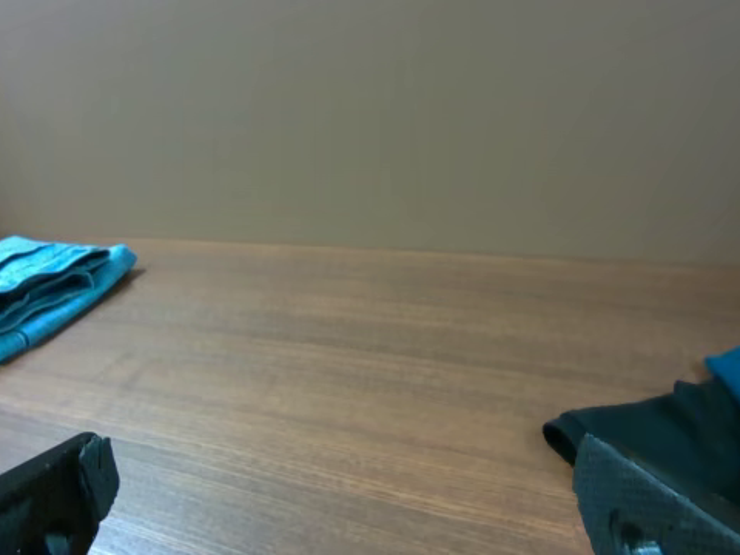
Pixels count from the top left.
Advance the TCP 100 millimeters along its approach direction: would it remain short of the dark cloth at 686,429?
yes
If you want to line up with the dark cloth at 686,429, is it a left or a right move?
right
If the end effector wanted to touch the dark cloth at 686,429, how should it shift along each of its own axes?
right 222 millimeters; down 155 millimeters; forward 183 millimeters
